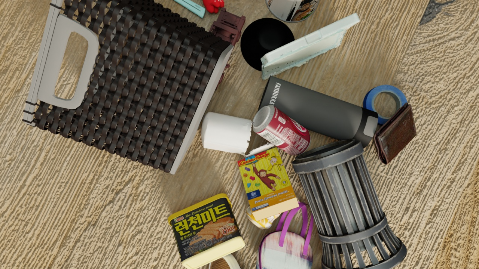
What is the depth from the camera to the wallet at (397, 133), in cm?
72.5
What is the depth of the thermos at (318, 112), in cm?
72.7
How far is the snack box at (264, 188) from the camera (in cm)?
69.8
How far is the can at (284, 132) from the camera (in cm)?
68.8
